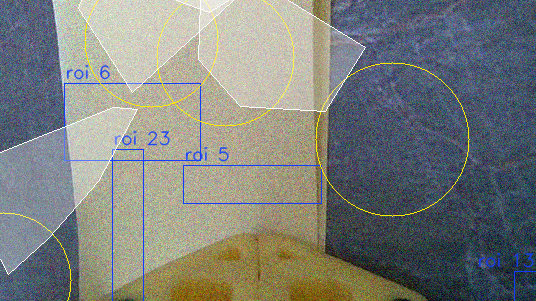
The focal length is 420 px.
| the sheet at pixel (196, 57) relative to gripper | 1 inch to the left, then 2 inches up, then 0 inches forward. |
